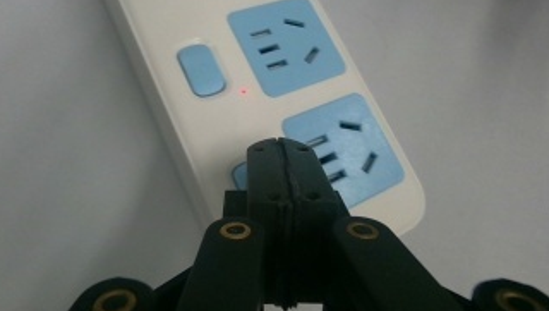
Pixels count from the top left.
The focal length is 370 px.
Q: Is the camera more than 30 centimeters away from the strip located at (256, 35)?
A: no
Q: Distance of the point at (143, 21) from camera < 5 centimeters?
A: no
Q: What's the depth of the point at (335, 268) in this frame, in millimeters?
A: 71 millimeters
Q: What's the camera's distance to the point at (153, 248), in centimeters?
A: 12.5 centimeters
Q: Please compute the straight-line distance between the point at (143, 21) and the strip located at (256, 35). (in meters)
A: 0.038 meters
